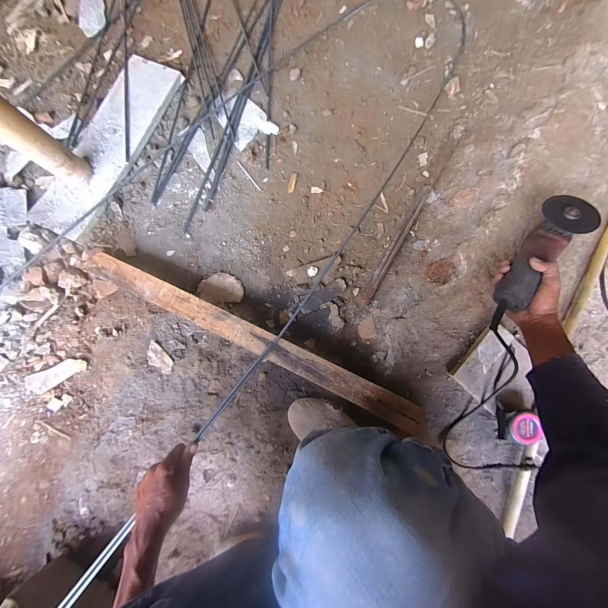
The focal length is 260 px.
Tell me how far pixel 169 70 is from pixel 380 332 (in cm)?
88.9

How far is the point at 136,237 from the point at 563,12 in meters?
1.28

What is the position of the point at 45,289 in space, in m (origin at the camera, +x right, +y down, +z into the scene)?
(-0.609, -0.033, 0.619)

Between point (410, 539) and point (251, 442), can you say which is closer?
point (410, 539)

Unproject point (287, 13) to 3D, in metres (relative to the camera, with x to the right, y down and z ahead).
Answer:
(-0.047, -0.839, 0.759)

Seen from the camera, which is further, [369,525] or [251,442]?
[251,442]

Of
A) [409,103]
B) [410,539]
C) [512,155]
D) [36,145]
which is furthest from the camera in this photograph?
[409,103]

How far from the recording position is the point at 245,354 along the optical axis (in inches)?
25.02

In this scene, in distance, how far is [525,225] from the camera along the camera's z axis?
59.4 centimetres

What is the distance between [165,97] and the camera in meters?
0.71

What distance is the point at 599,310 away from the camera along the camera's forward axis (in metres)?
0.60

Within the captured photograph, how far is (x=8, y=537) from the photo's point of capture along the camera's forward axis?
1.781 feet

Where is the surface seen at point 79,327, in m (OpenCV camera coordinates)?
(-0.527, 0.055, 0.616)

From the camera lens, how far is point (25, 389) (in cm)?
59.1

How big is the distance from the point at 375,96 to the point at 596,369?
86.4 centimetres

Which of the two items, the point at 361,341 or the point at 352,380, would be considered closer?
the point at 352,380

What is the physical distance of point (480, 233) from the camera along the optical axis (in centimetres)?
59.5

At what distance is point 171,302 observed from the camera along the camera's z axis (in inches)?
23.16

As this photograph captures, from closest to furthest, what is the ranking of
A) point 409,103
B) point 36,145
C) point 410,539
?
point 410,539 → point 36,145 → point 409,103

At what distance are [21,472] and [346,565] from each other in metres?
0.79

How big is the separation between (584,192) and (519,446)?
61.1 centimetres

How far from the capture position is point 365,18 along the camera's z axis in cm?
74.9

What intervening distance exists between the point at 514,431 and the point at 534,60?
934mm
